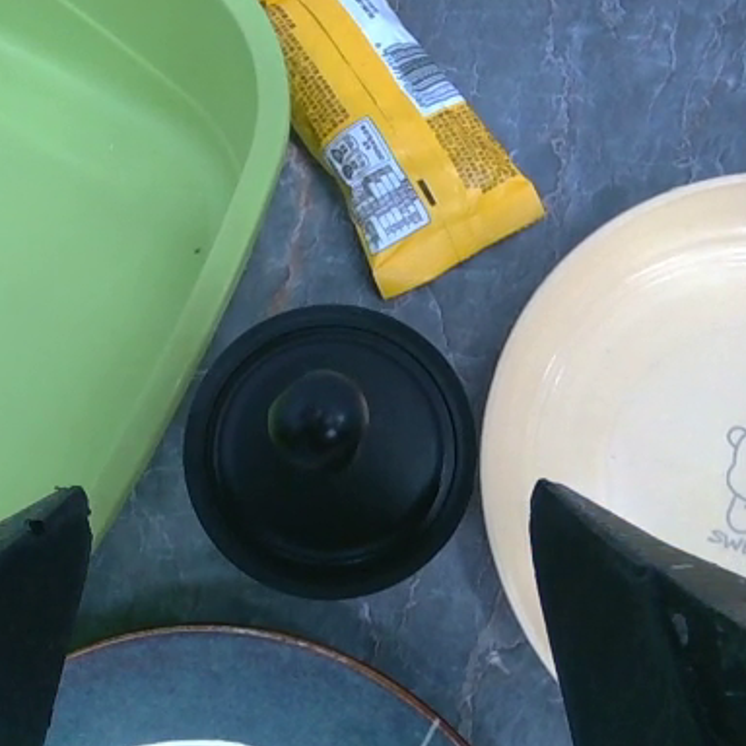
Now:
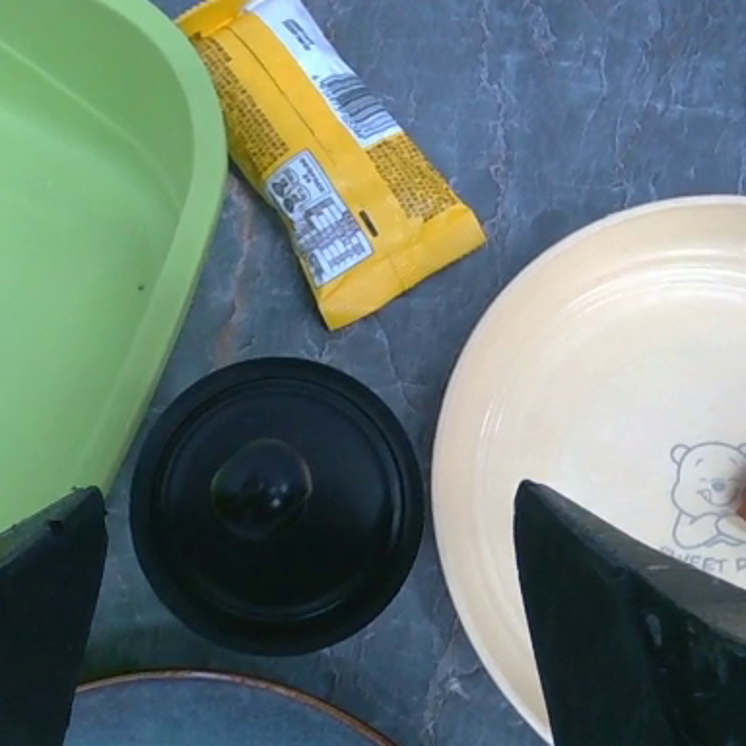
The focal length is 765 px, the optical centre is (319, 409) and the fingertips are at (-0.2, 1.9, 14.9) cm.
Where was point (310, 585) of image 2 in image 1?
[359, 529]
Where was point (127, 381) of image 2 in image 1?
[177, 342]
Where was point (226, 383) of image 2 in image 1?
[284, 328]
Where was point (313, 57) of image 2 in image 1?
[377, 25]
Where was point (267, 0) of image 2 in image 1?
out of view
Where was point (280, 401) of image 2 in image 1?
[339, 348]
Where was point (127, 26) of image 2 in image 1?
out of view
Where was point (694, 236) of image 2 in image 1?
out of view
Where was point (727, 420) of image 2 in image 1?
out of view
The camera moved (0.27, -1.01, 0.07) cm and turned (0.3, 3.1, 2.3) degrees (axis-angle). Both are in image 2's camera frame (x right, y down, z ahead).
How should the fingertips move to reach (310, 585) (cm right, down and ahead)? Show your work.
Same point in image 1: (359, 529)
Lens distortion: small
With the camera's turn undone = (359, 529) rotated by (-0.3, -3.1, -2.3) degrees = (322, 532)
Parallax in y = 532 - 585 = -53 px
Pixels from centre = 532 - 409 = 123 px
Depth = (focal length · move down - pixels from centre · move ahead) / parallax = (765 · (-1.01) - 123 · 0.07) / (-53) = (-772.65 - 8.61) / (-53) = -781.26 / (-53) = 14.7 cm
Right of the camera = (x - centre x) · depth / focal length = (310 - 319) · 14.7 / 765 = -0.2 cm
Down from the camera = (y - centre y) · depth / focal length = (585 - 409) · 14.7 / 765 = 3.4 cm
From the fingertips = (right, down, depth) - fingertips = (-0.2, 3.4, 14.7) - (-0.2, 1.9, 14.9) = (0.0, 1.5, -0.2) cm
Between the fingers? yes
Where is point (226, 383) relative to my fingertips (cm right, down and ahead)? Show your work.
Same point in image 1: (284, 328)
Lens distortion: small
With the camera's turn undone = (284, 328) rotated by (-0.3, -3.1, -2.3) degrees = (239, 334)
Parallax in y = 334 - 383 = -49 px
Pixels from centre = 334 - 409 = -75 px
Depth = (focal length · move down - pixels from centre · move ahead) / parallax = (765 · (-1.01) - (-75) · 0.07) / (-49) = (-772.65 - (-5.25)) / (-49) = -767.4 / (-49) = 15.7 cm
Right of the camera = (x - centre x) · depth / focal length = (226 - 319) · 15.7 / 765 = -1.9 cm
Down from the camera = (y - centre y) · depth / focal length = (383 - 409) · 15.7 / 765 = -0.5 cm
From the fingertips = (right, down, depth) - fingertips = (-1.9, -0.5, 15.7) - (-0.2, 1.9, 14.9) = (-1.7, -2.4, 0.8) cm
Between the fingers? no
